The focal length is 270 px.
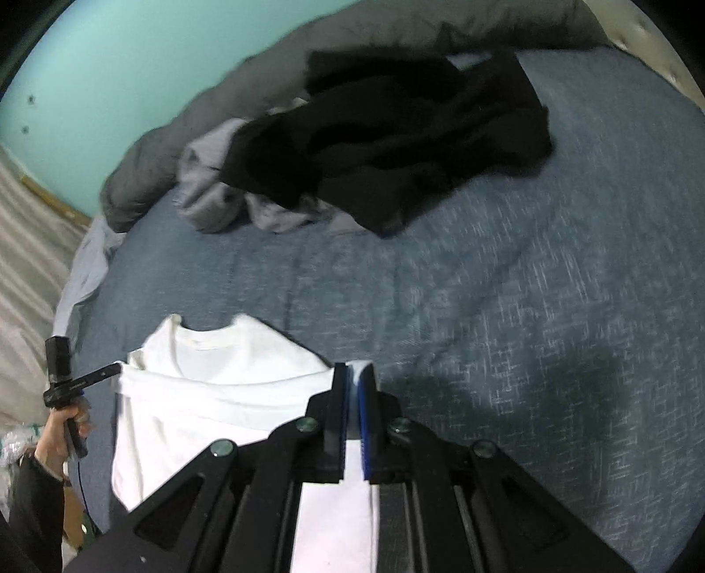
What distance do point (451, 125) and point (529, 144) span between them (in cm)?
8.1

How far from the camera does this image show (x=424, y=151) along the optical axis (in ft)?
0.67

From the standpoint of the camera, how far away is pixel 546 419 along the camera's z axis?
0.13m

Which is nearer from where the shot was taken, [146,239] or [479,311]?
[479,311]

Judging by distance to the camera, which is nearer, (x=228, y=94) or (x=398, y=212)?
(x=398, y=212)

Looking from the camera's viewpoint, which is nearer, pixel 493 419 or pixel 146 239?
pixel 493 419

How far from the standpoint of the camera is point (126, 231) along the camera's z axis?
846mm

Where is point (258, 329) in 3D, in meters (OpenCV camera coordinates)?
(-0.092, 0.029, 0.256)

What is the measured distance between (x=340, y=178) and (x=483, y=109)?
0.511 ft

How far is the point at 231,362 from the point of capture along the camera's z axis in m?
0.26

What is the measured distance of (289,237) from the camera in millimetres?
321

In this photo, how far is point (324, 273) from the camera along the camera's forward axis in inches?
10.57

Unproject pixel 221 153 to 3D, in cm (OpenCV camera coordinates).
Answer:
(-16.7, -19.0, 28.2)

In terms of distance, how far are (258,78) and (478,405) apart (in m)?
0.76

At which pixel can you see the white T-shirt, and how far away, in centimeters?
(211, 396), 23.1 centimeters

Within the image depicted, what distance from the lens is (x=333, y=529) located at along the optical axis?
0.14 meters

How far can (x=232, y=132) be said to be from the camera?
0.911 feet

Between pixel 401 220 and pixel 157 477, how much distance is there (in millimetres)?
439

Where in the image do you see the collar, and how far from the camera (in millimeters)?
(207,337), 295 millimeters
